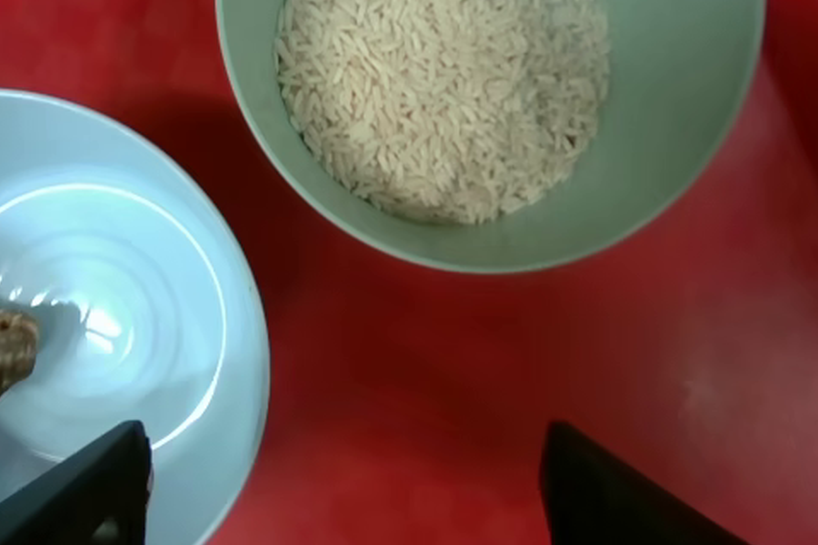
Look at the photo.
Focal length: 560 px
(1) how much do we translate the arm in the plane normal to the approach direction to target the rice located at column 443, row 43
a) left 2.5 cm, up 5.7 cm b) left 2.5 cm, down 5.7 cm c) right 2.5 cm, down 5.7 cm d) right 2.5 cm, up 5.7 cm
Solution: d
(2) Checking: how far is the red serving tray located at column 697, row 342 from my camera right now?
a) 10.9 cm b) 17.7 cm
Solution: b
(3) Find the left/right offset of the red serving tray located at column 697, row 342 relative to the tips of the gripper.
a) right 11.2 cm b) left 11.2 cm
Solution: a
(4) How far does the hand have to reach forward to get level with the rice located at column 443, row 43?
a) 19.4 cm b) 8.9 cm c) 93.3 cm d) 42.6 cm
Solution: b
